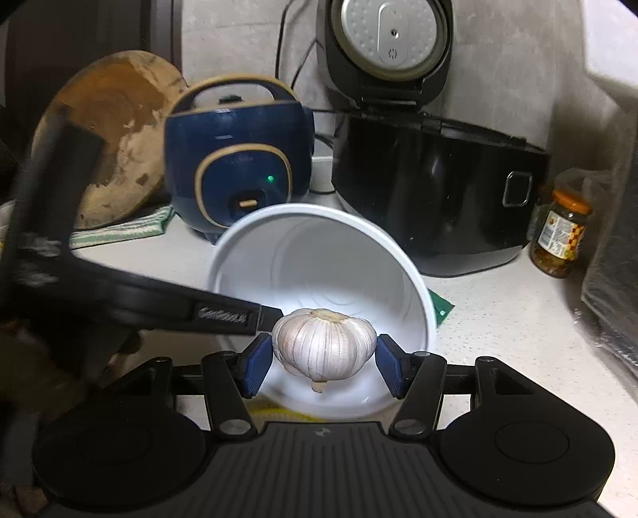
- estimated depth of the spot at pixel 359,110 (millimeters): 419
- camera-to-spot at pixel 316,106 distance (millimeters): 529
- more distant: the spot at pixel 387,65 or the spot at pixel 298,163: spot at pixel 387,65
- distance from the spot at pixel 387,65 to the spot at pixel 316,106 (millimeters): 166
